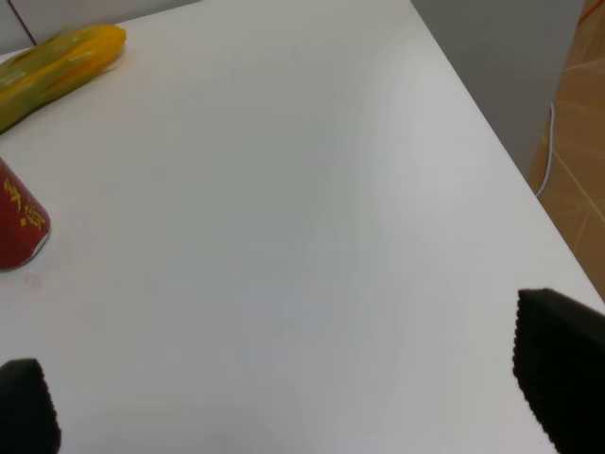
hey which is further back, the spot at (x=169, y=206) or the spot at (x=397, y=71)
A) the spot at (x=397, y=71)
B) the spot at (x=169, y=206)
A)
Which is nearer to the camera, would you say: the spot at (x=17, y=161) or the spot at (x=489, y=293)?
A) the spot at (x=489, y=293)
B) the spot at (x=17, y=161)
A)
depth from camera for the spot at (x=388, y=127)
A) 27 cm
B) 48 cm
B)
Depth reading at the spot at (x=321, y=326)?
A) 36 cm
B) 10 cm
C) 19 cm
A)
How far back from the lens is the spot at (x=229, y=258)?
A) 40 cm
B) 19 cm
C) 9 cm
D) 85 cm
A)
